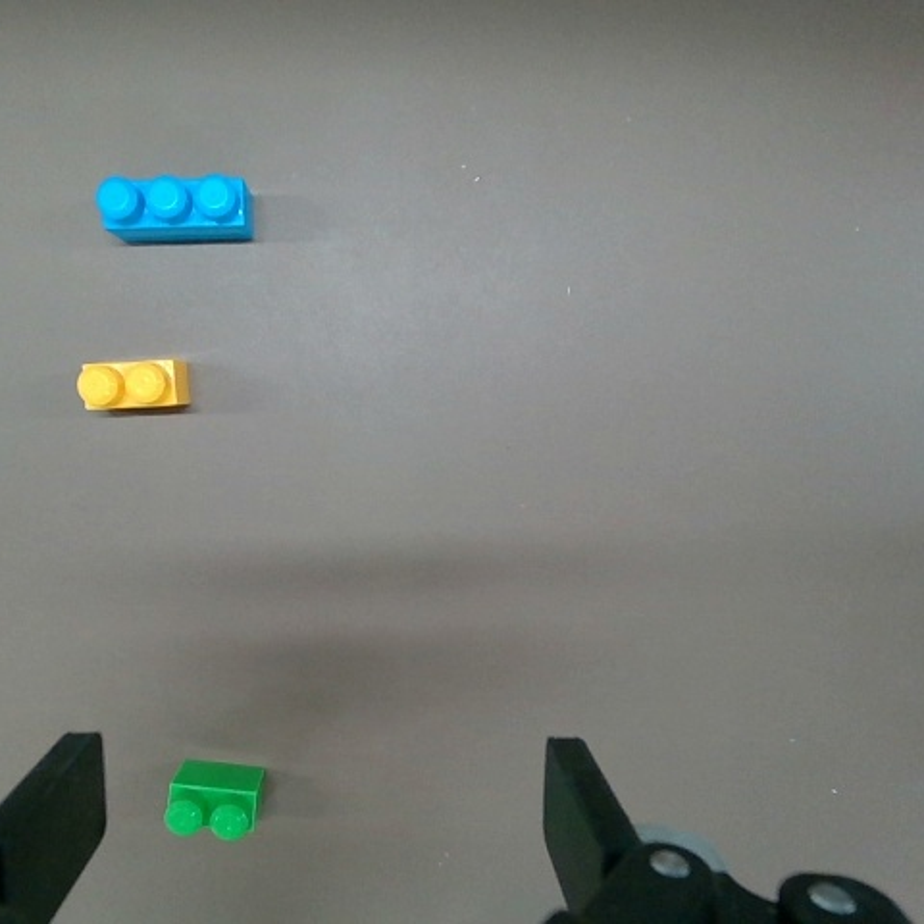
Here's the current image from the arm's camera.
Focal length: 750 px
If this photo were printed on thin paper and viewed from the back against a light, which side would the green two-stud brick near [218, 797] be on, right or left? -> right
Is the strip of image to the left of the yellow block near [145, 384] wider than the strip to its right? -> no
